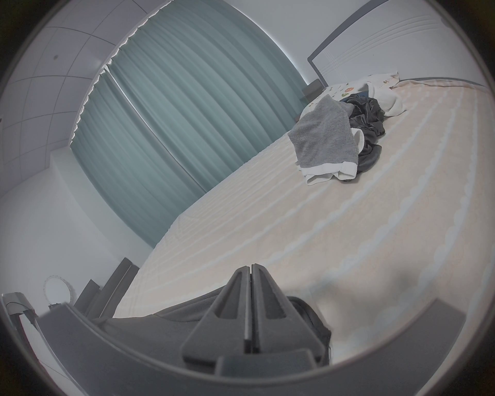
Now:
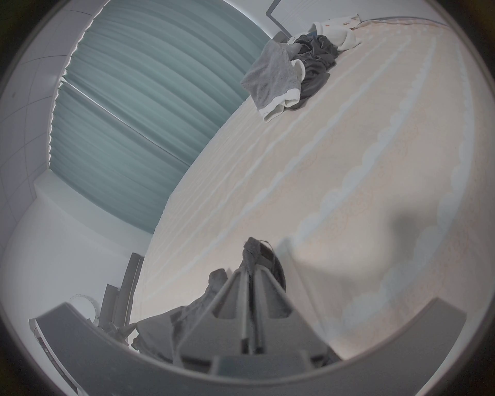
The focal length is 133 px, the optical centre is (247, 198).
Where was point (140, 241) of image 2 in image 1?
[136, 248]
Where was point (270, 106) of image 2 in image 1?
[317, 170]
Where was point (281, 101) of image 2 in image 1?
[334, 171]
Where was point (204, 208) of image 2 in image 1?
[224, 264]
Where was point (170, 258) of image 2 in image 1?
[172, 300]
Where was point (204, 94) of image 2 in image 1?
[235, 126]
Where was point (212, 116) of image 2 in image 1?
[238, 150]
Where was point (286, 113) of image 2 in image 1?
[335, 183]
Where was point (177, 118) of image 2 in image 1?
[205, 143]
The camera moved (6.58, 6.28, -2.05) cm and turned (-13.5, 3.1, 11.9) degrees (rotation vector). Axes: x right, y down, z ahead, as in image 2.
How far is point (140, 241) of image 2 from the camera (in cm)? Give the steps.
Match in image 1: (136, 248)
Lens distortion: too large to triangulate
Depth ~ 189.9 cm
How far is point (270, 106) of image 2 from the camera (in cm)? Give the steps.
Match in image 1: (317, 170)
Lens distortion: too large to triangulate
Depth ~ 28.1 cm
